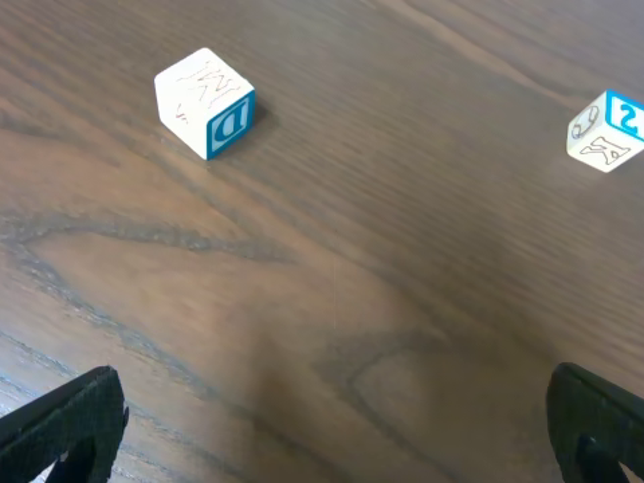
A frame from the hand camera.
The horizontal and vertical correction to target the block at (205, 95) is 5.0 centimetres to the left and 5.1 centimetres up.
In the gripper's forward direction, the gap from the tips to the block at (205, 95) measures 11.2 centimetres.
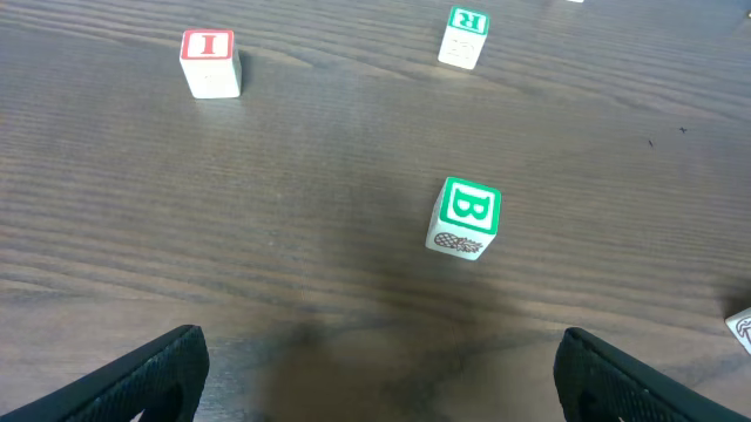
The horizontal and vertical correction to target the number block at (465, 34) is 6.4 centimetres to the right and 6.6 centimetres up.
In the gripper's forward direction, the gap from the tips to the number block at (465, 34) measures 23.5 centimetres.
